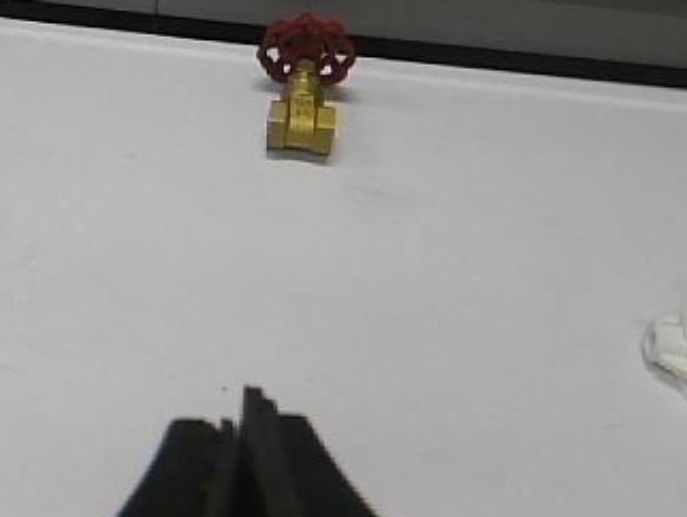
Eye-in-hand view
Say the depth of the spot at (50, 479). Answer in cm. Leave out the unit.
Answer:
37.5
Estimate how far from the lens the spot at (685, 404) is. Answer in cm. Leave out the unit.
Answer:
45.3
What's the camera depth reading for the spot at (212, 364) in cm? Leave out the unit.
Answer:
42.8
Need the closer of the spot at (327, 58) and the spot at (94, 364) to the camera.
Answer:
spot at (94, 364)
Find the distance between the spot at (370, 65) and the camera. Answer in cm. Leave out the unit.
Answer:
60.8
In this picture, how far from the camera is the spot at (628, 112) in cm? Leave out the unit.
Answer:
60.8
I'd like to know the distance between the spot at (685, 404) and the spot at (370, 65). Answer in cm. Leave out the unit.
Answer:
26.3
